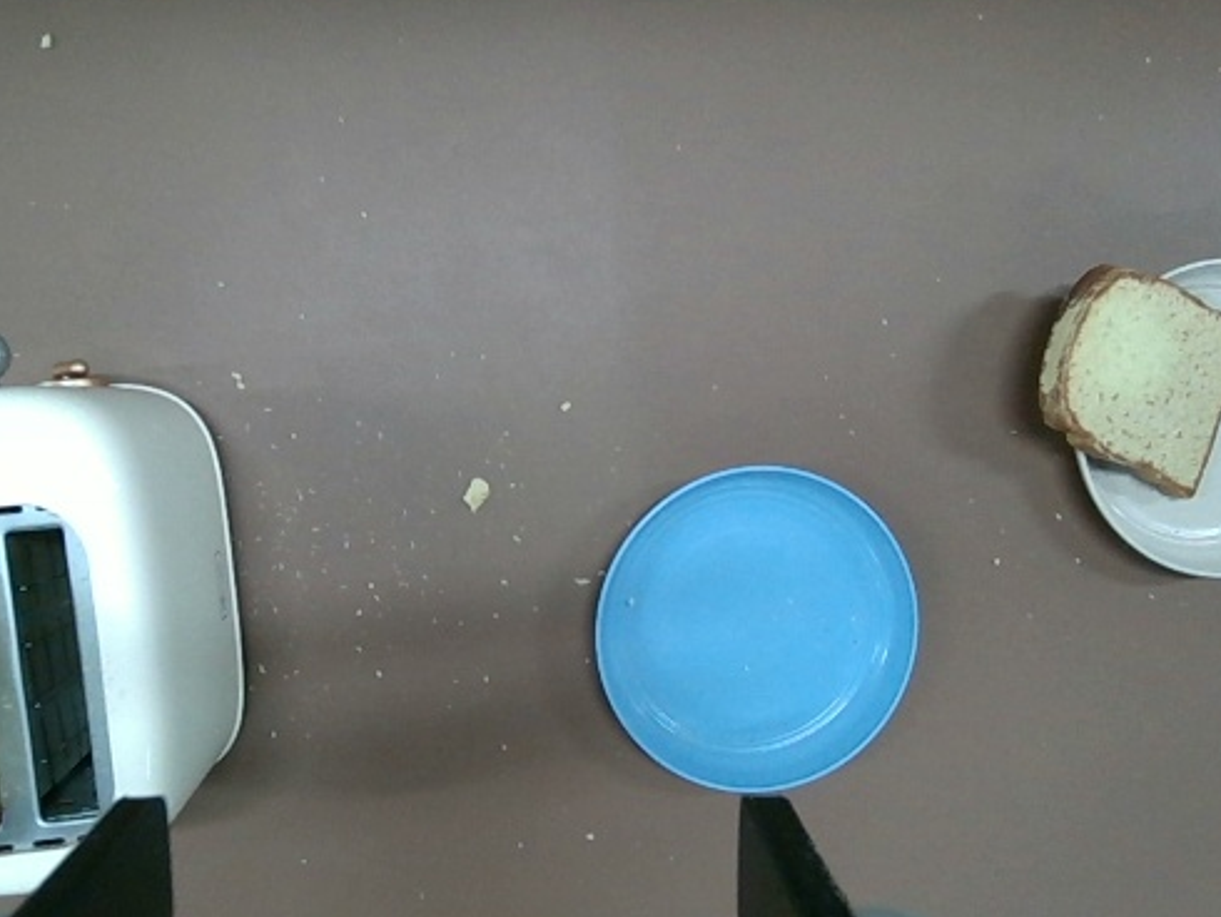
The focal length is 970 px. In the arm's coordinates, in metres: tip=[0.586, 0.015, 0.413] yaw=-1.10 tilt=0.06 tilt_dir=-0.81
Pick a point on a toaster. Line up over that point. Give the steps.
Toaster: pixel (76, 484)
Where the gripper would land: (463, 506)
Error right in the image ≈ -0.163 m
Error up in the image ≈ 0.034 m
Image right, in the arm's axes = (cos(yaw), sin(yaw)) = (cos(-1.10), sin(-1.10)) = (0.454, -0.891)
Image up, in the arm's axes = (-sin(yaw), cos(yaw)) = (0.891, 0.454)
Move = error right × image right + error up × image up = -0.163 × (0.454, -0.891) + 0.034 × (0.891, 0.454) = (-0.044, 0.161) m
Goal = tip + move = (0.586, 0.015) + (-0.044, 0.161) = (0.542, 0.176) m
Length of the move = √((-0.044)² + 0.161²) = 0.167 m
Lined up to begin with (within 0.02 m)? 0.167 ≥ 0.02, so no
